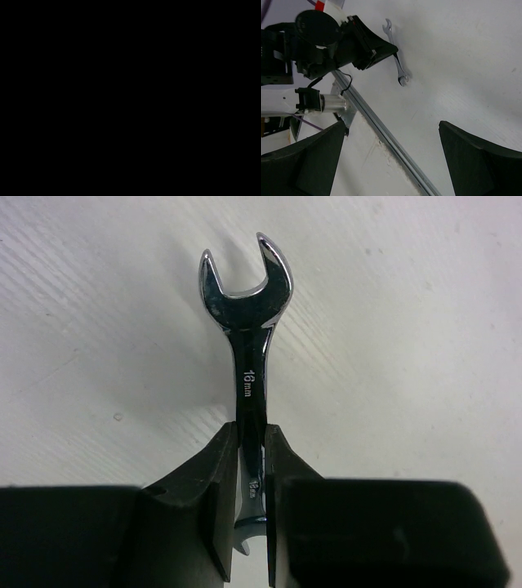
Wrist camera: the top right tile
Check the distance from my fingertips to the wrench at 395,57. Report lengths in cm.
28.4 cm
